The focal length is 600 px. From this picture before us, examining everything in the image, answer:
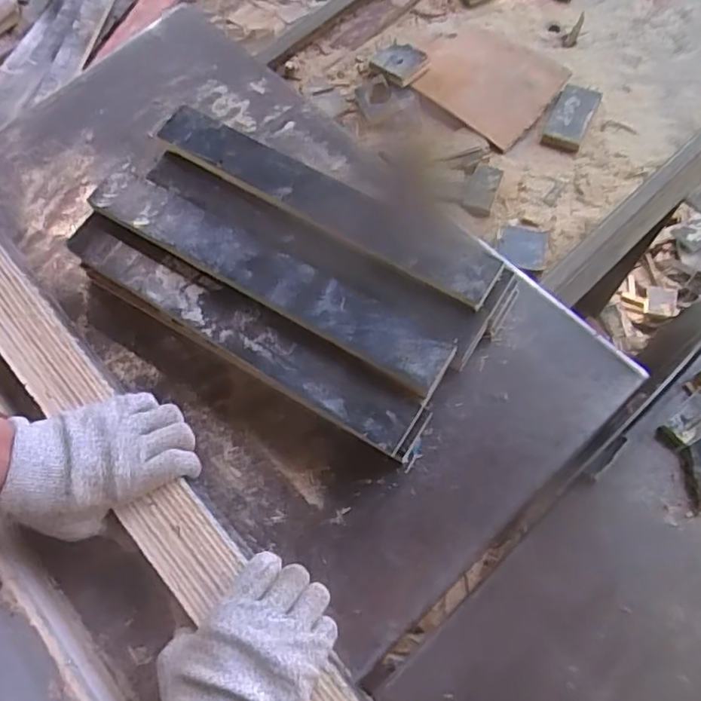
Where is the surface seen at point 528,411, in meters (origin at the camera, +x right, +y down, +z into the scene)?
(0.159, 0.055, 0.536)

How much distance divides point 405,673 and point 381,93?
66.7cm

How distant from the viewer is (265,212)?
0.59m

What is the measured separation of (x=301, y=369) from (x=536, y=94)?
1.603 ft

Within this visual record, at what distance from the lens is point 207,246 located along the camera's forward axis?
1.825 ft

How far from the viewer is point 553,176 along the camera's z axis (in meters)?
0.72

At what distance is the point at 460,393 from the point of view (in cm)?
55.0

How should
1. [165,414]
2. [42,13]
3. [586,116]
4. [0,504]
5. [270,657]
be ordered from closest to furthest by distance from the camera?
[270,657], [0,504], [165,414], [586,116], [42,13]

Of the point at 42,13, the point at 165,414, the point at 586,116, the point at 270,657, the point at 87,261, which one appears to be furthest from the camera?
the point at 42,13

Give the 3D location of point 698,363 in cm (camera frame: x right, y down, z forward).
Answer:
(31.1, 1.2, 53.7)

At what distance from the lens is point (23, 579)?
1.606 feet

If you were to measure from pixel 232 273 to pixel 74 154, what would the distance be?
1.046ft

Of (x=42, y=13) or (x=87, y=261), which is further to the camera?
(x=42, y=13)

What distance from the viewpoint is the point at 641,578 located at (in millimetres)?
479

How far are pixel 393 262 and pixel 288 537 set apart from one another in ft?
0.85

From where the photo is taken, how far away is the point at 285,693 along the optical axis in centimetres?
40.1

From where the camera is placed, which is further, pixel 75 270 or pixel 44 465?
pixel 75 270

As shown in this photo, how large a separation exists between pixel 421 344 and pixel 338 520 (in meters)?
0.17

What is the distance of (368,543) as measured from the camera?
1.669ft

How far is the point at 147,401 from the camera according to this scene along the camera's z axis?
0.52m

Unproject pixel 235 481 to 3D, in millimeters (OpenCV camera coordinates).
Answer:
(-104, 118, 543)

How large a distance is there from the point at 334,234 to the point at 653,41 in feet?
1.76

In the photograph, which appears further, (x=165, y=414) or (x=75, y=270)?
(x=75, y=270)
